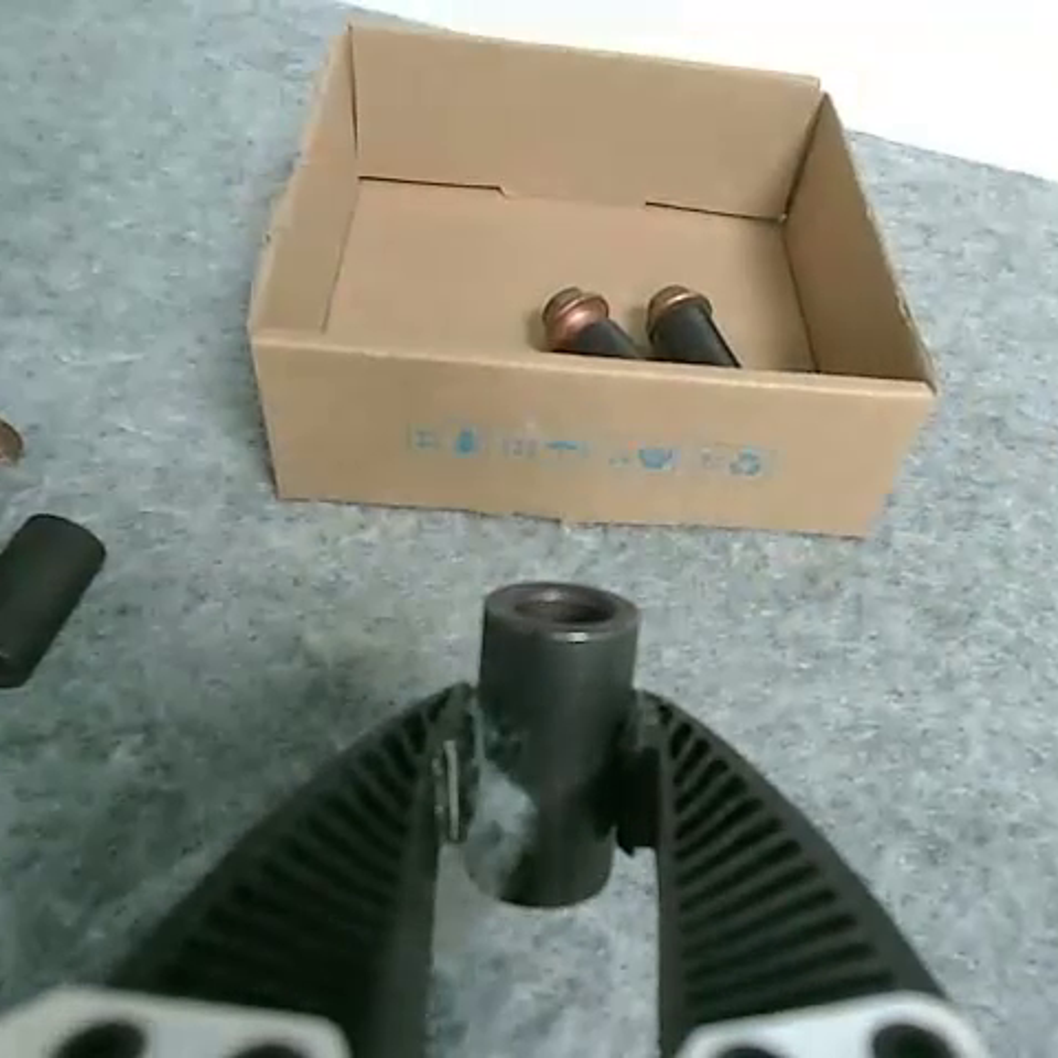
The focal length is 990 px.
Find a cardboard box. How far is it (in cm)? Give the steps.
Position in the image: (576, 450)
Opposite edges: (263, 253), (907, 306)
Apparent span = sqrt((907 - 263)^2 + (306 - 253)^2) = 646 px
Real span ≈ 15.4 cm
Distance from the camera = focal length * real span / apparent span = 990 * 15.4 / 646 = 23.6 cm
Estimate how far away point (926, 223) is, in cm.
36.9
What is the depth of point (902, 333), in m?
0.245
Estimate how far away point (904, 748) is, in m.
0.219
